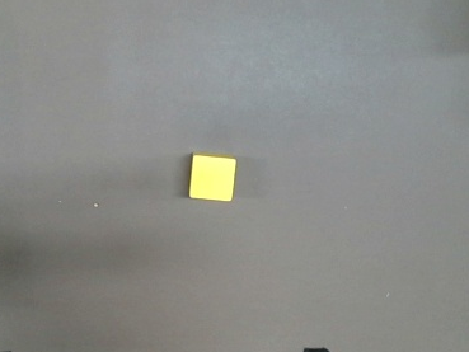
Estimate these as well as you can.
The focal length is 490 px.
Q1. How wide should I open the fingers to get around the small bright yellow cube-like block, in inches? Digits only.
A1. 2.0

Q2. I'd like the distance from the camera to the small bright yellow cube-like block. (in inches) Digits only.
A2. 22.2

